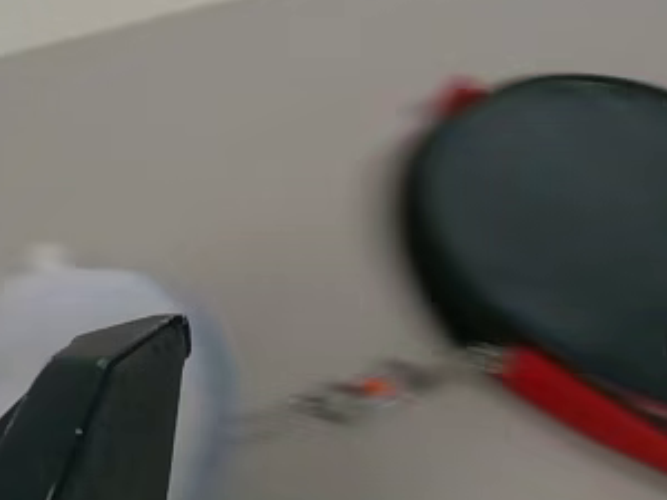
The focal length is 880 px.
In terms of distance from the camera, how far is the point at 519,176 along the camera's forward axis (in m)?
0.307

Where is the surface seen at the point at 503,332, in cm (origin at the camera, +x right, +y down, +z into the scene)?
(5.0, 2.4, 25.6)

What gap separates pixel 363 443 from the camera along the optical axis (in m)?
0.239

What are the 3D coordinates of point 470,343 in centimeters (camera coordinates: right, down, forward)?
(4.2, 2.9, 26.6)

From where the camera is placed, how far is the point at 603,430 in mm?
241

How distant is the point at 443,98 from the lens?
1.114 feet

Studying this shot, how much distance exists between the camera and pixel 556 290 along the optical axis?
0.267m

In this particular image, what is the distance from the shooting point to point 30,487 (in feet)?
0.214

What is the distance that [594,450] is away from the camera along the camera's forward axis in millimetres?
249

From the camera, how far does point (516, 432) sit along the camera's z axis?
250 millimetres

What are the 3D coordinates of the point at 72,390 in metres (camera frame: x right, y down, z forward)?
(-0.022, 0.012, 0.075)

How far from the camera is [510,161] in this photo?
313mm
